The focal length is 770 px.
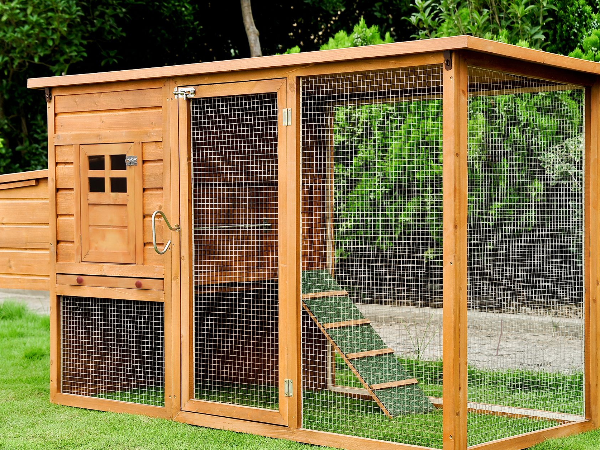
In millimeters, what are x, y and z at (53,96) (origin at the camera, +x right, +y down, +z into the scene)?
(-1667, -865, 5253)

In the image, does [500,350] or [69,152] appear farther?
[500,350]

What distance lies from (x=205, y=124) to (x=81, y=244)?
3.80 ft

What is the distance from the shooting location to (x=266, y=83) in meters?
4.42

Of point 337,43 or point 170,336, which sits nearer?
point 170,336

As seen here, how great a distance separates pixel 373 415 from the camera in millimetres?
4745

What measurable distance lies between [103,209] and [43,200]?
0.66 metres

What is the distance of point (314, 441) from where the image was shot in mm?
4231

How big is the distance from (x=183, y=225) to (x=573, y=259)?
2.36 metres

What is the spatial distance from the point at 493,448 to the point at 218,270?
201 cm

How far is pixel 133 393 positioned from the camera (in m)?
5.24

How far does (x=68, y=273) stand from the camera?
514 cm

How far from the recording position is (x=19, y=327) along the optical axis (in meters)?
7.82

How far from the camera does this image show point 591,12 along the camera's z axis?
8.31m

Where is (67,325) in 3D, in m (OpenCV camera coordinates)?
(-1.60, 0.69, 5.32)

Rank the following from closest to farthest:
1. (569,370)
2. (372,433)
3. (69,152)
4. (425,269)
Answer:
(372,433) < (69,152) < (569,370) < (425,269)

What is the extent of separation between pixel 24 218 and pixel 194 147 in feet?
4.93

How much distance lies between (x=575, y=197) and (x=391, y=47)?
1.72 metres

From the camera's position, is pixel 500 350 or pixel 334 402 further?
pixel 500 350

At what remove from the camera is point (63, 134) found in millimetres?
5160

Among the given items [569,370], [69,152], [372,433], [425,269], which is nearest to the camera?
[372,433]

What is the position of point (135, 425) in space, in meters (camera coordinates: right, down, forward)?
(-0.98, 1.20, 4.63)

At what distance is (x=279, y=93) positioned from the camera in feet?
14.3
